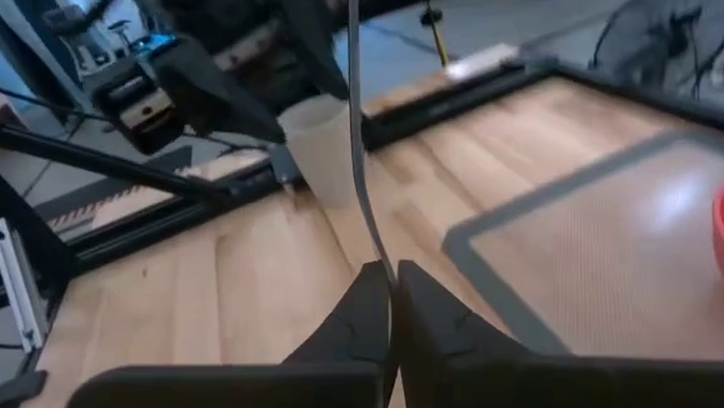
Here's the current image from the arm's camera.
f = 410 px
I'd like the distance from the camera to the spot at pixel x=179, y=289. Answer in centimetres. It's 43.1 centimetres away.
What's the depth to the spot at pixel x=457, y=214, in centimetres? It's roughly 41.7 centimetres from the lens.
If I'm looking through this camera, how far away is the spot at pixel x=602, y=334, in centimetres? Looks like 28.2 centimetres.
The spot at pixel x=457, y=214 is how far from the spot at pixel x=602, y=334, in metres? Roughly 0.171 metres.
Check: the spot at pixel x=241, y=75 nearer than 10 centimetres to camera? No.
